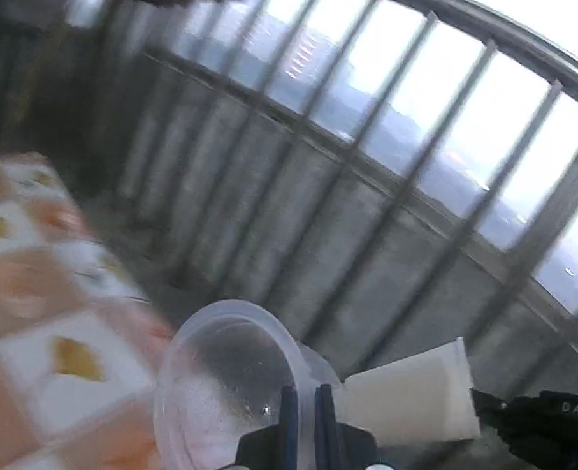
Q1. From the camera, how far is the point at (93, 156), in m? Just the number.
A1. 1.488

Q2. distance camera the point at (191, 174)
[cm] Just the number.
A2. 119.1

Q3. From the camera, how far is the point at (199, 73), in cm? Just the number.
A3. 111.6

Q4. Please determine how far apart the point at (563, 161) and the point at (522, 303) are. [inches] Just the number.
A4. 12.2

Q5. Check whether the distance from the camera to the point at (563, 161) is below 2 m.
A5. yes

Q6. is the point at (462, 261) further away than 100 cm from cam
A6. no

